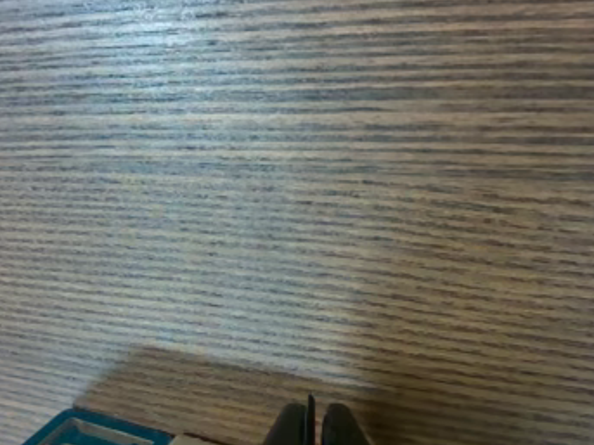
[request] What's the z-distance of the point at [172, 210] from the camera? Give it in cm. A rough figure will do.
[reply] About 11 centimeters from the camera.
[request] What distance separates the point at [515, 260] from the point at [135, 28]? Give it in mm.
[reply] Best guess: 77 millimeters.
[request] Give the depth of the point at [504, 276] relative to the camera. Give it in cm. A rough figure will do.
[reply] Somewhere near 9 centimeters.
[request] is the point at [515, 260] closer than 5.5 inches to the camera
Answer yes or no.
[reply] yes
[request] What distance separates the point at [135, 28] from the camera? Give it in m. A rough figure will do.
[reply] 0.10 meters.
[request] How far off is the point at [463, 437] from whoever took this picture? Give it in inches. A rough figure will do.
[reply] About 4 inches.
